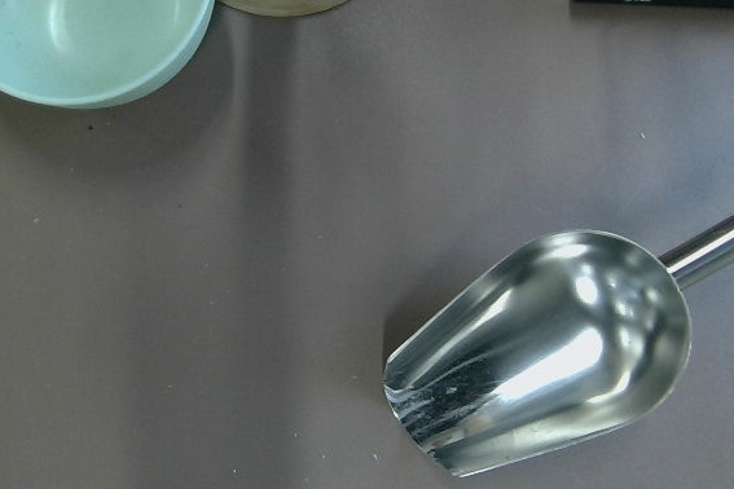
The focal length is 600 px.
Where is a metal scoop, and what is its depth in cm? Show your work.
Location: (561, 347)
Endpoints: (551, 236), (615, 427)
Apparent size = √((615 - 551)² + (427 - 236)²) = 201 px
Real size ≈ 9.8 cm
Depth = focal length × real size / apparent size = 600 × 9.8 / 201 = 29.3 cm
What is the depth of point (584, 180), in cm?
32.6
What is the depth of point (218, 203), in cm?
32.7
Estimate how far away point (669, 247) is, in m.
0.324
